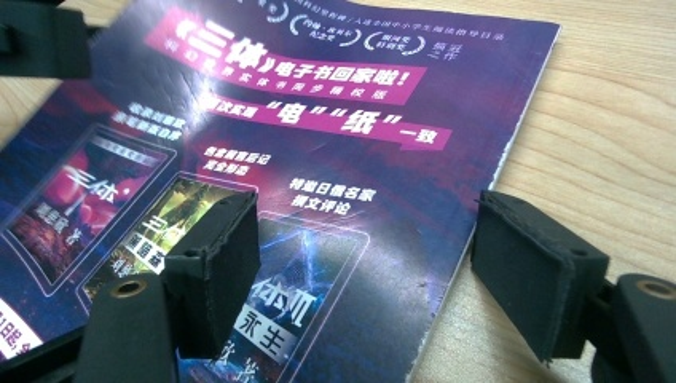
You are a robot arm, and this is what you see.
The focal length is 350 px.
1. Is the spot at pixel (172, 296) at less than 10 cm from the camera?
Yes.
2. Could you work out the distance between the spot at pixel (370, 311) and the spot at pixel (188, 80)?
Measured point to point, the spot at pixel (370, 311) and the spot at pixel (188, 80) are 0.149 m apart.
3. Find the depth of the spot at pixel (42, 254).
The z-distance from the camera to the spot at pixel (42, 254) is 0.137 m.
